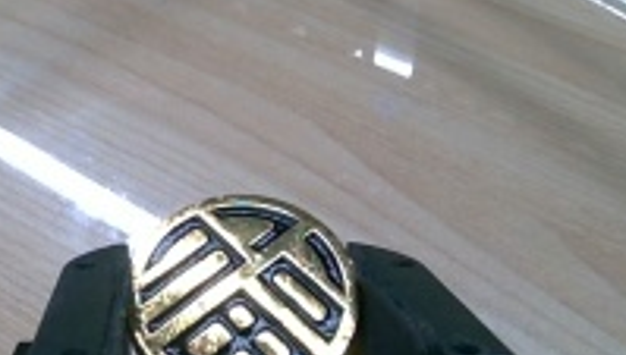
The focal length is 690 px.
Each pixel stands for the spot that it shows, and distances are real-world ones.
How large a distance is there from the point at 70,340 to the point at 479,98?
0.147 metres

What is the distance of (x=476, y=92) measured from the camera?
196 mm

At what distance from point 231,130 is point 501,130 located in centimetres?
6.9

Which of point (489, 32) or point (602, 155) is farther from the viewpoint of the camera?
point (489, 32)

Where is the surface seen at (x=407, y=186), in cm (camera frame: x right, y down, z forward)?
(2.2, 0.3, 17.5)

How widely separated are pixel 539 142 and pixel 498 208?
0.025 metres

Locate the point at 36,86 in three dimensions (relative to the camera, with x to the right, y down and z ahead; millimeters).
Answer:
(-76, -26, 182)

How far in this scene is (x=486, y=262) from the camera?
165 mm

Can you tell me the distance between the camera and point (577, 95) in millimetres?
199

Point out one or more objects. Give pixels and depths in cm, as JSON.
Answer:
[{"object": "gold-and-black knob", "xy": [243, 303], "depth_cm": 9.0}]

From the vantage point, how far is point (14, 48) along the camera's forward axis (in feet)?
0.623

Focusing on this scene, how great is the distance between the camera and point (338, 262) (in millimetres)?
95

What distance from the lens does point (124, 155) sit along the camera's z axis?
0.171m

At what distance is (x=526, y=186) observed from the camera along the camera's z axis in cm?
17.9

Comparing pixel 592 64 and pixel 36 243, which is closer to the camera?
pixel 36 243

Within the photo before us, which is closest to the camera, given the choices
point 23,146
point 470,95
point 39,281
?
point 39,281

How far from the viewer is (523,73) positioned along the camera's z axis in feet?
0.663

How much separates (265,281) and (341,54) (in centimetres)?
11.8
